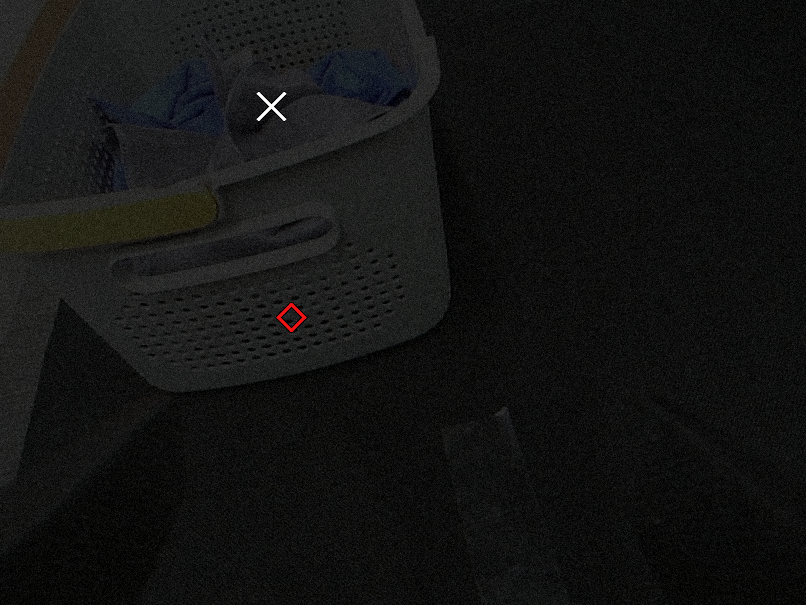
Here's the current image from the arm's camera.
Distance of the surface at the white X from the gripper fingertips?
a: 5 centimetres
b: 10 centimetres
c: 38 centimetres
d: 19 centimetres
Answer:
c
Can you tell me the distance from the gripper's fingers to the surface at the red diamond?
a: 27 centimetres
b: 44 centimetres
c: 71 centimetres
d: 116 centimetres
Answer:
a
